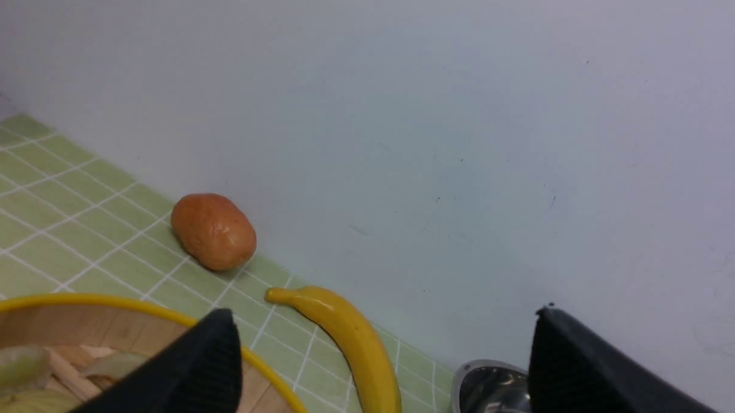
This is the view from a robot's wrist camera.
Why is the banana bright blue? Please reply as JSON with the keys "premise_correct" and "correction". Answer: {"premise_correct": false, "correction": "The banana is yellow, not blue."}
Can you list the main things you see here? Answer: A banana, a brownish-orange roundish object, a round yellow-rimmed container with items inside, a shiny dark metallic object, green tiles, a pale wall and dark gripper fingers.
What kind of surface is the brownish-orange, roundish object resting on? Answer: It is resting on a green tiled surface with pale grid lines.
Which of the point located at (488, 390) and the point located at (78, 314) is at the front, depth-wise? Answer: The point located at (78, 314)
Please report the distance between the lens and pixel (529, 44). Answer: 17.5 inches
